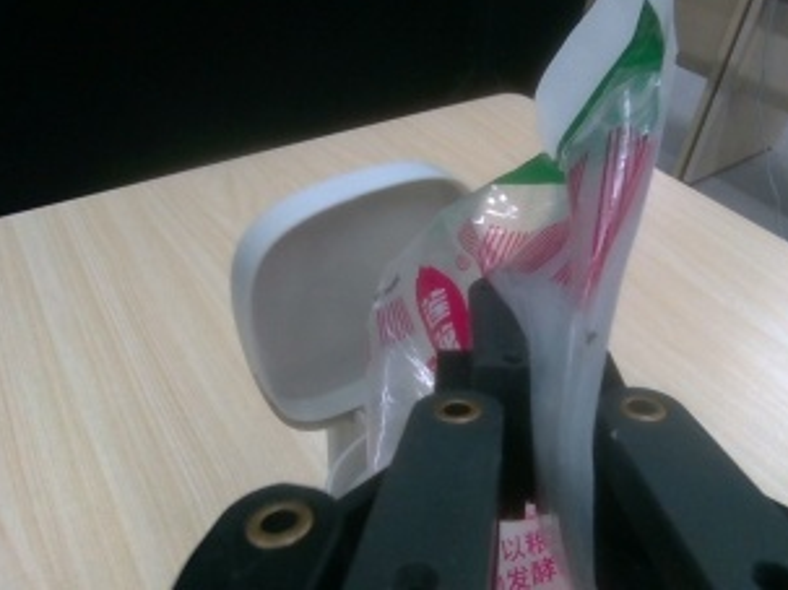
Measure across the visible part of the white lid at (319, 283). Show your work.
Actual span ≈ 7.0 cm
Edge pixels: (265, 396), (376, 166)
Span in the image = √((376 − 265)² + (396 − 166)²) = 255 px
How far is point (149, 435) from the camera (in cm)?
27.9
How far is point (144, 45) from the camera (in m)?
0.437
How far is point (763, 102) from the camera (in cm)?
162.6
